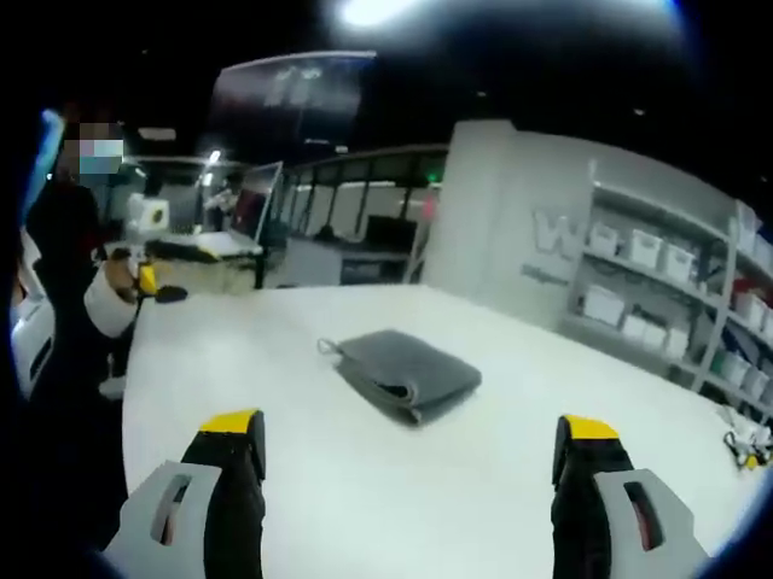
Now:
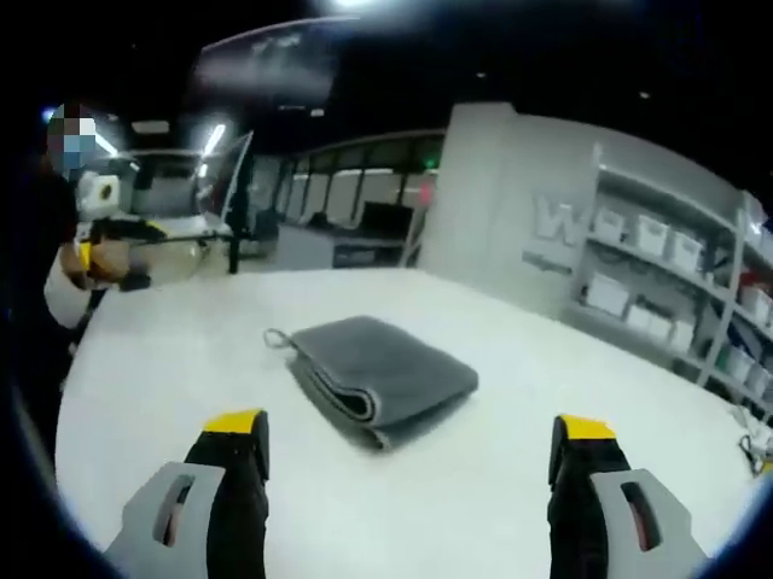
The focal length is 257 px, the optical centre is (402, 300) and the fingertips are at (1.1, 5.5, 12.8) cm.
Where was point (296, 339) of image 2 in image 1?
[343, 347]
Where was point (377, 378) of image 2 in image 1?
[408, 374]
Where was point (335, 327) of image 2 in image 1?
[372, 338]
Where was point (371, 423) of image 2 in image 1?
[410, 404]
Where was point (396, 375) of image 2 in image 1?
[423, 372]
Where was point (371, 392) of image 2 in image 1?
[411, 383]
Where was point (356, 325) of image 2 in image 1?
[387, 335]
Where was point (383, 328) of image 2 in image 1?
[408, 338]
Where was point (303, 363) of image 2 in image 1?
[352, 365]
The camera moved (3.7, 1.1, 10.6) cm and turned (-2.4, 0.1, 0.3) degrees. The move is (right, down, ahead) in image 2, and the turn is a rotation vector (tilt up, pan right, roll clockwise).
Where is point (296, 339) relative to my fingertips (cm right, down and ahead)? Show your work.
Same point in image 1: (343, 347)
Lens distortion: too large to triangulate
Estimated depth ≈ 29.0 cm
Right of the camera ≈ -12.9 cm
Down from the camera ≈ 4.7 cm
Offset = (right, down, depth) − fingertips = (-12.9, 4.7, 29.0) − (1.1, 5.5, 12.8) = (-14.0, -0.8, 16.2) cm
Would the fingertips close on that exact spot? no
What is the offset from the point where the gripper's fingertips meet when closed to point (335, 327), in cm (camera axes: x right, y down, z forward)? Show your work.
Same point in image 1: (372, 338)
Lens distortion: small
With the camera's turn undone = (372, 338) rotated by (2.4, -0.1, -0.3) degrees = (372, 327)
Parallax in x = 372 − 335 = 37 px
Pixels from centre = 372 − 402 = -30 px
Depth = (focal length × move right − pixels from centre × move ahead) ÷ parallax = (257 × 3.7 − (-30) × 10.6) ÷ 37 = (950.9 − (-318)) ÷ 37 = 1268.9 ÷ 37 = 34.3 cm
Right of the camera ≈ -9.3 cm
Down from the camera ≈ 3.7 cm
Offset = (right, down, depth) − fingertips = (-9.3, 3.7, 34.3) − (1.1, 5.5, 12.8) = (-10.4, -1.8, 21.5) cm
Would the fingertips close on that exact spot? no
